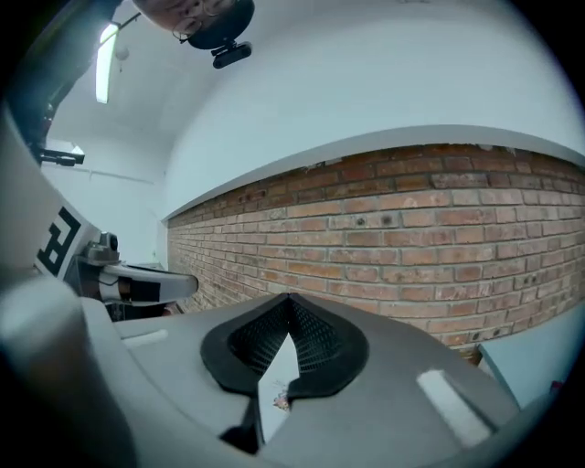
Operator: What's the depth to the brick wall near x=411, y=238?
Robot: 337 millimetres
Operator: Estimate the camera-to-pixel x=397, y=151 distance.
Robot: 356 millimetres
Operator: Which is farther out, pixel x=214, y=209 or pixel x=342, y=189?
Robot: pixel x=214, y=209
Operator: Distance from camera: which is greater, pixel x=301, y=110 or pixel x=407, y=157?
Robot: pixel x=301, y=110
